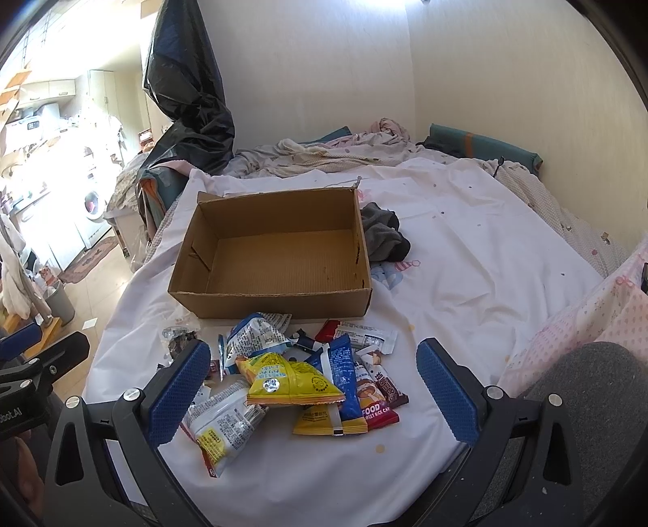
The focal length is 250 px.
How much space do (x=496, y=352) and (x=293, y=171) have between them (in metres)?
1.011

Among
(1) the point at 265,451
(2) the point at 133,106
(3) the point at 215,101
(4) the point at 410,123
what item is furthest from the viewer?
(2) the point at 133,106

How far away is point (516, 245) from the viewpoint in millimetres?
419

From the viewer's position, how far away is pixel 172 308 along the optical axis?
40.7cm

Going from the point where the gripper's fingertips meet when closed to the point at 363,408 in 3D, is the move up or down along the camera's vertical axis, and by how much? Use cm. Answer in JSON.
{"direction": "down", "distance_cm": 10.8}

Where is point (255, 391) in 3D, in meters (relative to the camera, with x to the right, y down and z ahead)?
(-0.049, 0.103, 0.190)

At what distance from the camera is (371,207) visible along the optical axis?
1.692ft

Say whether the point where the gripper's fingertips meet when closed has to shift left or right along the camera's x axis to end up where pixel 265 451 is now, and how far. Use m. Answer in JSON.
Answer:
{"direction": "left", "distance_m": 0.051}

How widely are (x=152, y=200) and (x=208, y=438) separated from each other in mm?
686

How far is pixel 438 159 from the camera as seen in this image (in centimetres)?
100.8

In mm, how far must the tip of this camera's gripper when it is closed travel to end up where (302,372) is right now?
117

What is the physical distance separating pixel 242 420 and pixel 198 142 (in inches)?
40.58

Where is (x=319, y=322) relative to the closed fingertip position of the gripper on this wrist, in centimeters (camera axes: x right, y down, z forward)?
(0.8, 4.1, 23.2)

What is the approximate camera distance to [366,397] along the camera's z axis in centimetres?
24.1

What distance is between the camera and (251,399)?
0.598 feet

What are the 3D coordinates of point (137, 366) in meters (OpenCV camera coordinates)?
(-0.277, 0.151, 0.298)

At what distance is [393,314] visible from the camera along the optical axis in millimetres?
354

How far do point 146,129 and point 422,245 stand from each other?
415.0 cm

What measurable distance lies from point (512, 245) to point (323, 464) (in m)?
0.549

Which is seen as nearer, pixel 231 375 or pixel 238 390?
pixel 238 390

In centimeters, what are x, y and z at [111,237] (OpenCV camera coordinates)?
(-218.7, -35.1, 202.5)

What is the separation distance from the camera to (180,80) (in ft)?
2.654

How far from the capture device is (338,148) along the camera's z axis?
1.058m

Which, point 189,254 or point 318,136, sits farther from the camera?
point 318,136

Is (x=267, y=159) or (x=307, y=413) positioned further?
(x=267, y=159)

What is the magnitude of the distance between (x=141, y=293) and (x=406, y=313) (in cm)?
51.8

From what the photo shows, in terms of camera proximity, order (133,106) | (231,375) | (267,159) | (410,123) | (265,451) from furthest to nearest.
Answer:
(133,106)
(410,123)
(267,159)
(231,375)
(265,451)
